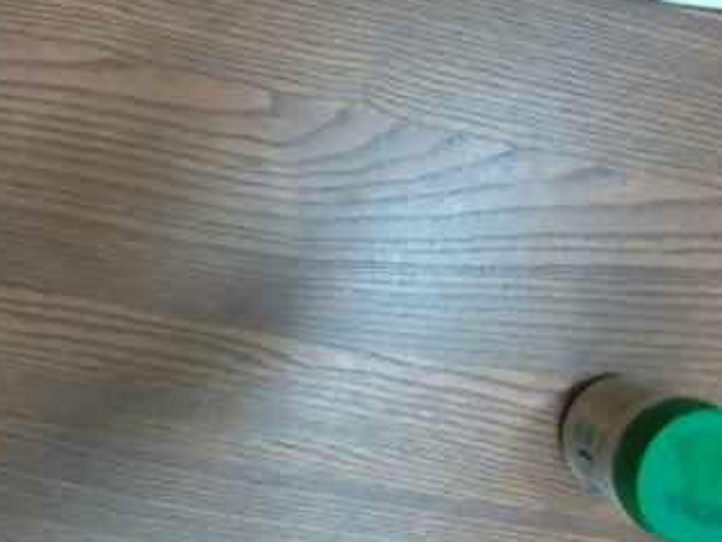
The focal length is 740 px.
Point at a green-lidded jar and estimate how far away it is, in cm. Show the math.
Position in the image: (666, 454)
Endpoints: (635, 521), (697, 399)
Span in the image = sqrt((697 - 635)**2 + (521 - 399)**2) = 137 px
Real span ~ 6.1 cm
Depth = focal length * real span / span in the image = 740 * 6.1 / 137 = 32.9 cm
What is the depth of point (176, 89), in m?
0.374
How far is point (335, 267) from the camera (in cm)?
38.7
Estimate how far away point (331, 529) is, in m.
0.396
